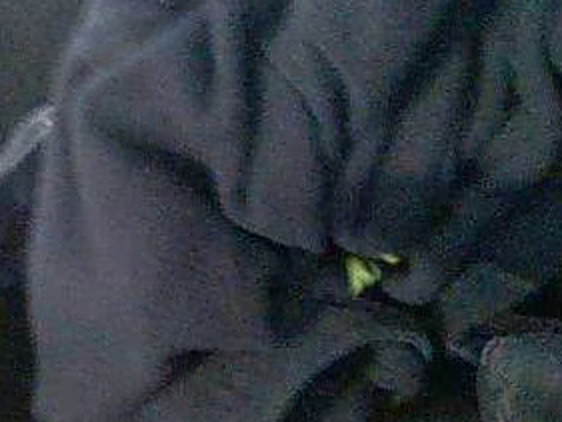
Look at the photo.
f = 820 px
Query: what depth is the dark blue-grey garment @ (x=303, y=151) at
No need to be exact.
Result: 17 centimeters
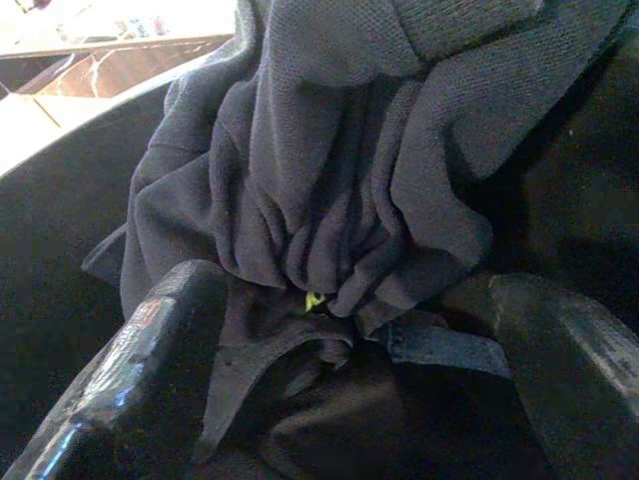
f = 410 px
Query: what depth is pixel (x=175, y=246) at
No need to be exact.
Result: 15 centimeters
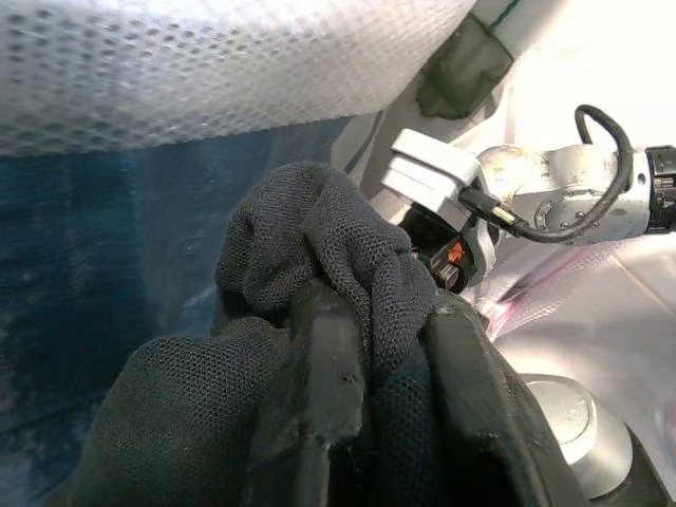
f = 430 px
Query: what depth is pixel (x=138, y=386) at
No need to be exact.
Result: 8 centimeters
